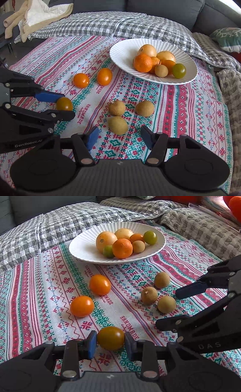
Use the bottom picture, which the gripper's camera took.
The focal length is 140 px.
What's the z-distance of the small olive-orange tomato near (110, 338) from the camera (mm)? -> Approximately 136 mm.
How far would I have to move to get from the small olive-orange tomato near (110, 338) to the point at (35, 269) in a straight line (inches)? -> Approximately 10.9 in.
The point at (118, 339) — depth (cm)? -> Approximately 13.7 cm.
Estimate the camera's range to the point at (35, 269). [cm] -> Approximately 29.2 cm.
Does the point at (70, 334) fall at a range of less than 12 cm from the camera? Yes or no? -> No.
